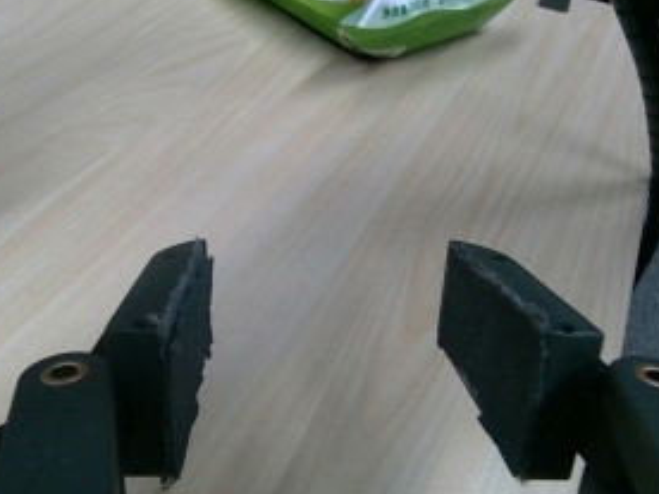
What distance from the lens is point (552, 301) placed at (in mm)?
82

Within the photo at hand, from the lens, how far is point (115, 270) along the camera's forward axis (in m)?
0.20

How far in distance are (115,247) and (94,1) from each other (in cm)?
22.1

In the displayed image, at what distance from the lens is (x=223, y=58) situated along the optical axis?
0.30 meters

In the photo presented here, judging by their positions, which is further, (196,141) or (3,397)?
(196,141)

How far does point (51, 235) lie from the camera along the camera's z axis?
202mm

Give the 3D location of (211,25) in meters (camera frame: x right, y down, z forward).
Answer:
(-0.076, -0.142, 0.325)

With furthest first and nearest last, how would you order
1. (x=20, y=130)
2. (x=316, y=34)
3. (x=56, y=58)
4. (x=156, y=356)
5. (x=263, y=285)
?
(x=316, y=34), (x=56, y=58), (x=20, y=130), (x=263, y=285), (x=156, y=356)

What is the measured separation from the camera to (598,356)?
2.94 inches

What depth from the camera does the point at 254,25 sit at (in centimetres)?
33.1

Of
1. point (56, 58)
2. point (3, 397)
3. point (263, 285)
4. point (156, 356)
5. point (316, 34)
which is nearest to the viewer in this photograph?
point (156, 356)

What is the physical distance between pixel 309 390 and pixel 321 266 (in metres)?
0.05

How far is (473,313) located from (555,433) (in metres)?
0.02

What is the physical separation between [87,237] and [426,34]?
0.22 m

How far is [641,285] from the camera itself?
1.07 meters

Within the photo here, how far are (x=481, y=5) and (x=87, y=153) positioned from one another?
0.795ft

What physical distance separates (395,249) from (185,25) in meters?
0.21

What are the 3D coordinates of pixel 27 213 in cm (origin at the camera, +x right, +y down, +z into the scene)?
(-12.8, -1.4, 20.8)

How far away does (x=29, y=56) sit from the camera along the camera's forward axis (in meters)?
0.28

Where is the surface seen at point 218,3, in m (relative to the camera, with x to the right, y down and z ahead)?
(-0.076, -0.165, 0.345)

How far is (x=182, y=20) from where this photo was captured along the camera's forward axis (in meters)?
0.33

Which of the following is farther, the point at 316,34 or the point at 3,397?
the point at 316,34

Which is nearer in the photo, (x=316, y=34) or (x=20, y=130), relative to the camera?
(x=20, y=130)
